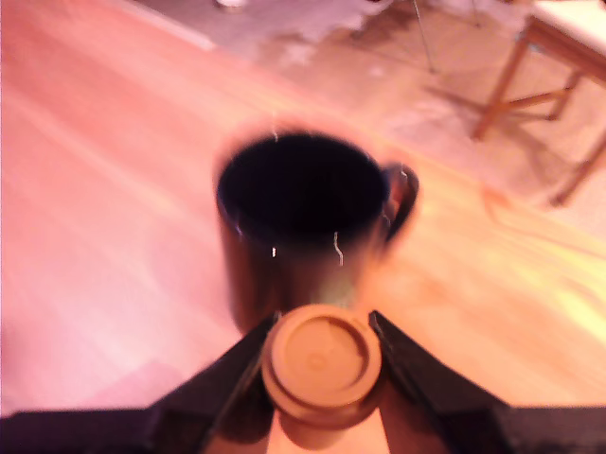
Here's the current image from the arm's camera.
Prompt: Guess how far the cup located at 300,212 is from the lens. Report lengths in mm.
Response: Approximately 245 millimetres.

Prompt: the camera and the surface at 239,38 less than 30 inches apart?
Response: no

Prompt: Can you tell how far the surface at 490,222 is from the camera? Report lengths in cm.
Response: It's 32.3 centimetres away.

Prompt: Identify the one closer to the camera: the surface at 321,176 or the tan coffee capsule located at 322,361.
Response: The tan coffee capsule located at 322,361 is closest.

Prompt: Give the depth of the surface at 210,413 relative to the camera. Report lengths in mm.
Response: Looks like 73 millimetres.

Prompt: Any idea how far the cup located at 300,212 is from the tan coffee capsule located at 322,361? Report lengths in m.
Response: It's about 0.151 metres.

